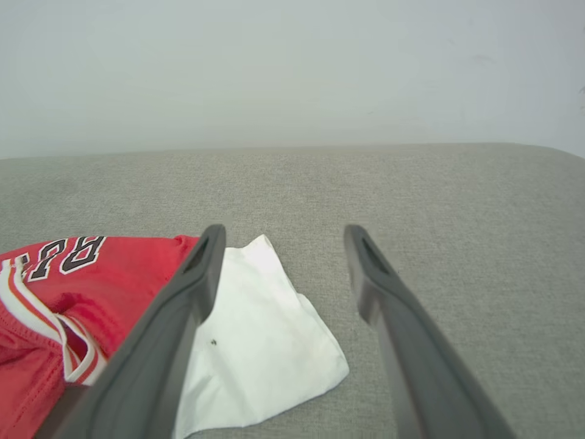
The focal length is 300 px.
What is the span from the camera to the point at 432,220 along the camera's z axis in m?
0.291

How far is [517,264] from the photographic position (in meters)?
0.251

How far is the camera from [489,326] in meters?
0.214

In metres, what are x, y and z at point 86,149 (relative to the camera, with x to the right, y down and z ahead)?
(-0.458, -0.157, 0.635)

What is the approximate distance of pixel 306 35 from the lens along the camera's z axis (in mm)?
467

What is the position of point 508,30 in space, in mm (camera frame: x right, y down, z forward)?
(328, -287, 447)

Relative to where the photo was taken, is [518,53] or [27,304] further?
[518,53]

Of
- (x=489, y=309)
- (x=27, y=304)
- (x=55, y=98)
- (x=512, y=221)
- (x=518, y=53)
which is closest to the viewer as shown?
(x=27, y=304)

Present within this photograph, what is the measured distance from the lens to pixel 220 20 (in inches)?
18.05

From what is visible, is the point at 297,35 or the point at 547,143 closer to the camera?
the point at 297,35

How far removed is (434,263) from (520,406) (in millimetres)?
109

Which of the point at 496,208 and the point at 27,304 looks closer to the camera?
the point at 27,304

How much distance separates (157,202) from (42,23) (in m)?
0.441

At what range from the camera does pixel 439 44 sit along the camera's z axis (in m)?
0.466

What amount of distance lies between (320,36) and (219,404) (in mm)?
503

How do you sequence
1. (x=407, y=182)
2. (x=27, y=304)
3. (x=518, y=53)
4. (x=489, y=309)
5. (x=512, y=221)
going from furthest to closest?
1. (x=518, y=53)
2. (x=407, y=182)
3. (x=512, y=221)
4. (x=489, y=309)
5. (x=27, y=304)

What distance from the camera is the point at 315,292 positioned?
9.36 inches

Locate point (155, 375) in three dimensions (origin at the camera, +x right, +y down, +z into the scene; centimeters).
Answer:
(-2.8, 3.2, 6.0)

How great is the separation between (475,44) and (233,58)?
0.387m

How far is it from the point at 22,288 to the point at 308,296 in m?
0.200

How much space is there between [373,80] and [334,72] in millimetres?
67

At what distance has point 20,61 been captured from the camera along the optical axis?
0.513 metres

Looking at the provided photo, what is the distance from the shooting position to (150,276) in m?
0.225
